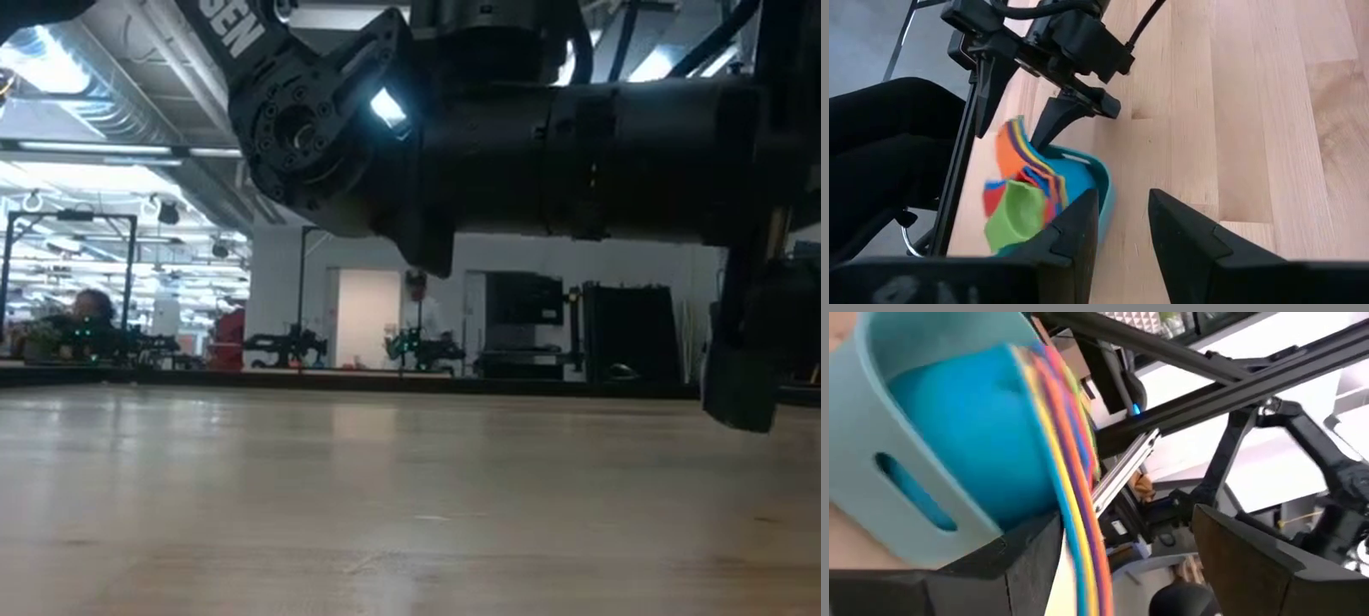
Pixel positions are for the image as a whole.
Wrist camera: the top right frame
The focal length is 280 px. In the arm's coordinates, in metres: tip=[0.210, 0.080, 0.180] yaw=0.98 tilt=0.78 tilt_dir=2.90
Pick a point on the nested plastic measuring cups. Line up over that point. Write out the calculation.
Nested plastic measuring cups: pixel (1025, 181)
Where the gripper would land: (1167, 232)
Gap right in the image ≈ -0.130 m
Gap up in the image ≈ 0.047 m
Image right, in the arm's axes = (cos(yaw), sin(yaw)) = (cos(0.98), sin(0.98)) = (0.557, 0.830)
Image up, in the arm's axes = (-sin(yaw), cos(yaw)) = (-0.830, 0.557)
Move = gap right · image right + gap up · image up = -0.130 · (0.557, 0.830) + 0.047 · (-0.830, 0.557) = (-0.111, -0.082) m
New position = tip + move = (0.210, 0.080) + (-0.111, -0.082) = (0.099, -0.002) m
Length of the move = √((-0.111)² + (-0.082)²) = 0.138 m
Lined up to begin with (within 0.02 m)? 0.138 ≥ 0.02, so no
